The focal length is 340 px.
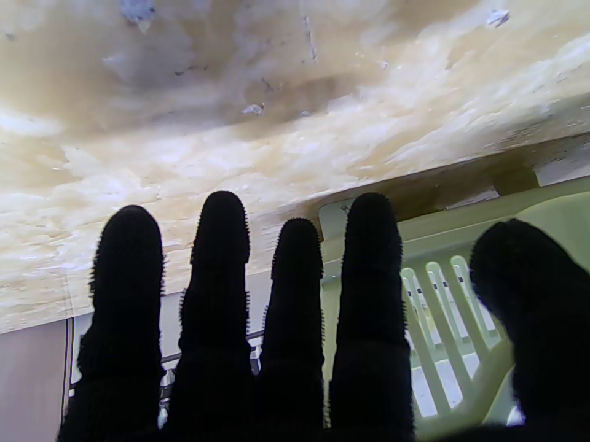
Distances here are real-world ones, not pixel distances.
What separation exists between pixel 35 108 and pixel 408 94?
15.3cm

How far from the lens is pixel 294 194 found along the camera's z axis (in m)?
0.258

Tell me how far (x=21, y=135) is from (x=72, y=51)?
5.1 cm

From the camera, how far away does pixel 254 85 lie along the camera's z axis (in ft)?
0.425

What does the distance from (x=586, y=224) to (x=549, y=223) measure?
1.9 cm

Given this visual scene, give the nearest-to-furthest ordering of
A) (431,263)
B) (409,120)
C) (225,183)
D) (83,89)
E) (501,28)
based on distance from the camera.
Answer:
(83,89) < (501,28) < (409,120) < (225,183) < (431,263)

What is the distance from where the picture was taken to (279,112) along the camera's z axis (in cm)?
15.1

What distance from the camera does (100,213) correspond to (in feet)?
0.688

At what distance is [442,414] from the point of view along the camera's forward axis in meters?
0.227

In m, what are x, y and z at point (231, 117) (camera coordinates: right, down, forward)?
(-0.028, -0.045, 0.145)

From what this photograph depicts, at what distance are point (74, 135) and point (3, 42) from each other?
4.6 cm

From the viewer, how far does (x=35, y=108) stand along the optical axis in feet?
0.371

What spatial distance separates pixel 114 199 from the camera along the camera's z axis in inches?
7.68

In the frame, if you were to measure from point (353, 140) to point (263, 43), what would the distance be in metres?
0.094

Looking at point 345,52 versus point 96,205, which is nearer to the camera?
point 345,52

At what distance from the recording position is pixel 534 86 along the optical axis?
0.184 metres

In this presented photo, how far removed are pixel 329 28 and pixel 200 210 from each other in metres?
0.165

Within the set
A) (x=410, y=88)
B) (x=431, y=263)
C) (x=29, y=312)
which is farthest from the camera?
(x=29, y=312)

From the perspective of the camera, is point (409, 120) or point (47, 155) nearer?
point (47, 155)

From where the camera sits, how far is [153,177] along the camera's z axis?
180 mm

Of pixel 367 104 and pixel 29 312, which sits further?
pixel 29 312

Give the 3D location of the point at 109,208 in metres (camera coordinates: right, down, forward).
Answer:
(-0.115, -0.008, 0.204)

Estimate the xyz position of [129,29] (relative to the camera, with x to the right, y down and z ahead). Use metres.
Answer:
(-0.047, -0.055, 0.094)
